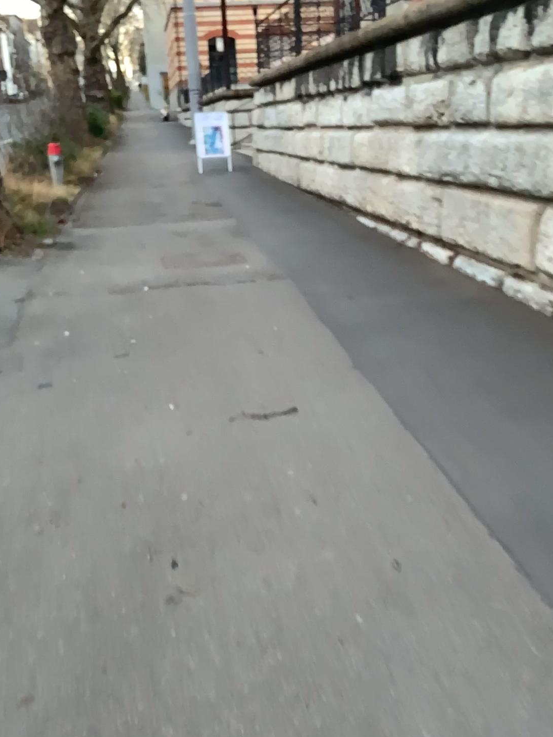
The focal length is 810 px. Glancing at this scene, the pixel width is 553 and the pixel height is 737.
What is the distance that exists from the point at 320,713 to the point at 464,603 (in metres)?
0.59

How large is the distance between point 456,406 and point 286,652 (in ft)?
5.99

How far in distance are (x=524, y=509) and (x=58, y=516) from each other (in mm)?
1658

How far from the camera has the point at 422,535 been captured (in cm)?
276

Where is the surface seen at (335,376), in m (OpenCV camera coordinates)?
(0.30, 0.04, 4.22)

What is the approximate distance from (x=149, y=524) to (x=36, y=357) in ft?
7.11

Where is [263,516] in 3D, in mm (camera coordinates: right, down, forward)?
(-46, 522, 2925)

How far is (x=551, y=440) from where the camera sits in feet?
11.1

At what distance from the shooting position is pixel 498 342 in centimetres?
461

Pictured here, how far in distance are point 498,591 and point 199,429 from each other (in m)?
1.63

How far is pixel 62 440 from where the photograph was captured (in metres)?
3.65

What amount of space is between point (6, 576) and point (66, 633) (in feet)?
1.33

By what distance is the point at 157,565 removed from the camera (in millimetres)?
2661

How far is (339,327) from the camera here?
5000mm

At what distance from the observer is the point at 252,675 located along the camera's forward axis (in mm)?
2163

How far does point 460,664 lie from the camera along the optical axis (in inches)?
85.0

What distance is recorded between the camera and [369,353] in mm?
4534

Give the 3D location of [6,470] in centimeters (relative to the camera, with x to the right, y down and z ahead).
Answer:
(-112, 43, 340)
